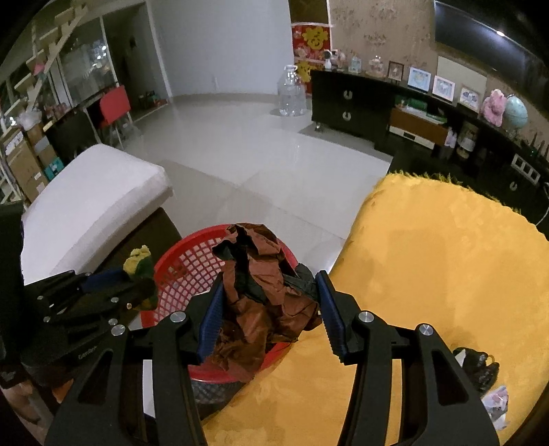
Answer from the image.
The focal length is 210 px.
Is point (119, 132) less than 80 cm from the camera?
Nope.
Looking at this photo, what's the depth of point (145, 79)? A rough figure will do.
Around 274 cm.
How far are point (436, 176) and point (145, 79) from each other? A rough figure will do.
Around 453 cm.
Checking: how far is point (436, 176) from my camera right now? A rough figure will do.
Around 34 cm.
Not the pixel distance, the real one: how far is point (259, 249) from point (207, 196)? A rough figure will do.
Around 96 cm.
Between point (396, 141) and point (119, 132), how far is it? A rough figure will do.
Around 280 cm.
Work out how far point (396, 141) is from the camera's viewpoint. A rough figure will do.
Around 101 cm.
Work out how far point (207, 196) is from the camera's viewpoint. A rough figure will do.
Around 100 cm.
